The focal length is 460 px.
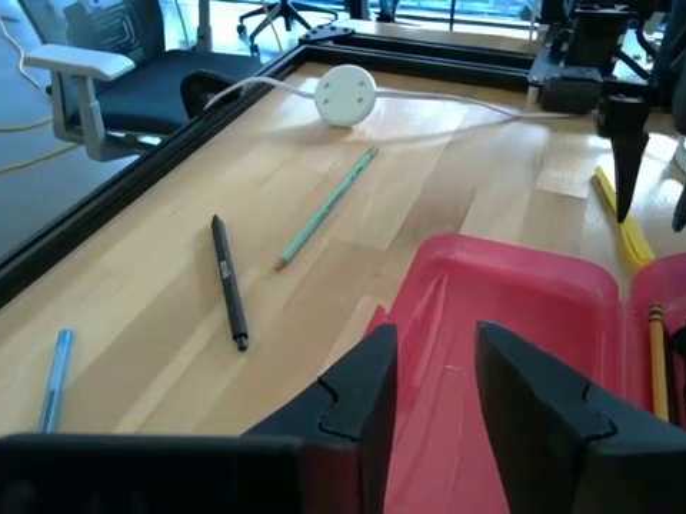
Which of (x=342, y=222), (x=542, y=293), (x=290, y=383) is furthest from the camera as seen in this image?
(x=342, y=222)

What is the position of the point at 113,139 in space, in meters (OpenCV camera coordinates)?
(-0.683, -0.353, 1.438)

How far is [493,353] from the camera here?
0.09 meters

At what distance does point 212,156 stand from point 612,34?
43.6 centimetres

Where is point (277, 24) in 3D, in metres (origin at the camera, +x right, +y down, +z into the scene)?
(-0.445, -1.611, 3.257)

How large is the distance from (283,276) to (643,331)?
0.26m

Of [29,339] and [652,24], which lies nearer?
[29,339]

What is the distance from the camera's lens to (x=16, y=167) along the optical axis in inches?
80.91

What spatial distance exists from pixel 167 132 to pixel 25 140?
1.31 meters

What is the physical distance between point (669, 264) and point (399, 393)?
0.20 m

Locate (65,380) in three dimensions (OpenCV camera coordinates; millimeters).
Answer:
(-174, 78, 303)

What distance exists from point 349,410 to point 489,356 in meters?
0.04

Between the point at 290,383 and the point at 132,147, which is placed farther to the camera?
the point at 132,147

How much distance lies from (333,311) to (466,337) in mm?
93

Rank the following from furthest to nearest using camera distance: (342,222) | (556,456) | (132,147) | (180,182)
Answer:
(132,147), (180,182), (342,222), (556,456)

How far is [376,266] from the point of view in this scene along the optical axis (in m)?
0.36

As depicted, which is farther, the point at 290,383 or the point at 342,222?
the point at 342,222

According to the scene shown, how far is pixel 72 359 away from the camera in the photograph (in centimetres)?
31.5

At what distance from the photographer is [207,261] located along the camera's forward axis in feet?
1.23

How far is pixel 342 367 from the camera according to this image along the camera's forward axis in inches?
3.15

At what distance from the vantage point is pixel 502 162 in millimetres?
448

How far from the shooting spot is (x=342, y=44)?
665 millimetres

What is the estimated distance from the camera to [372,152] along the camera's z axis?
47.1 cm
